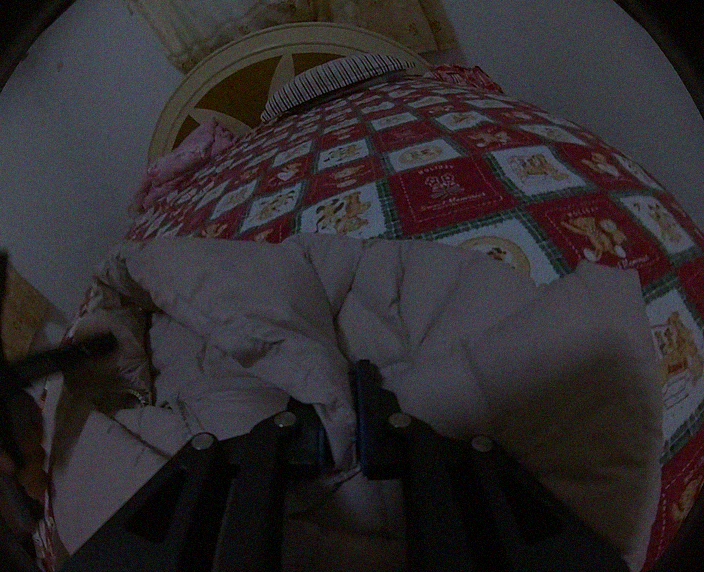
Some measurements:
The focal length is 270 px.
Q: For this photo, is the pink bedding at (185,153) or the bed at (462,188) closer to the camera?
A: the bed
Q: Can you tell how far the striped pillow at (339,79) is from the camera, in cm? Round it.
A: 65 centimeters
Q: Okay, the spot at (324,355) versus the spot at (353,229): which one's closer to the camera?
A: the spot at (324,355)
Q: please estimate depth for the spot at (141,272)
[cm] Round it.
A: 15 centimeters
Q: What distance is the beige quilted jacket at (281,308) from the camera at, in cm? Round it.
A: 12 centimeters
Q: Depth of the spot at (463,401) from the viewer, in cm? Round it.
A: 9 centimeters
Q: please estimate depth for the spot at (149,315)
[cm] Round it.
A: 21 centimeters
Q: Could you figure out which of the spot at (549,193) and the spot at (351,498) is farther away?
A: the spot at (549,193)
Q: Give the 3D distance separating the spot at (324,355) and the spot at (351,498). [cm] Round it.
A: 6 centimeters
